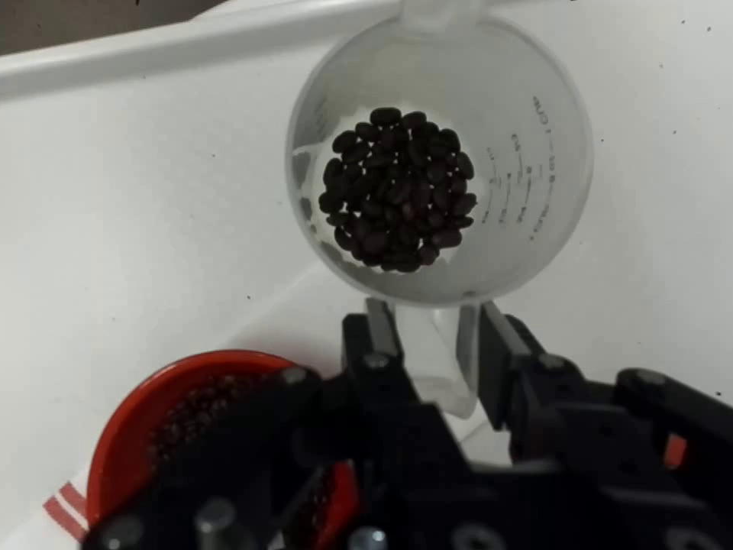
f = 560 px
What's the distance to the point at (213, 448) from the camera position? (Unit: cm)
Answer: 9.6 centimeters.
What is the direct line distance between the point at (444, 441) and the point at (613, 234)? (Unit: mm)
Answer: 318 millimeters.
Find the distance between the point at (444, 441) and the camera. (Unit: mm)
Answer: 95 millimeters.
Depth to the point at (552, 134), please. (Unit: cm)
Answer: 17.5 centimeters.
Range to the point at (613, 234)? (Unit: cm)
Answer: 37.4 centimeters.
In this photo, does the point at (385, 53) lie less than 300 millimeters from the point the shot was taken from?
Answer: Yes.
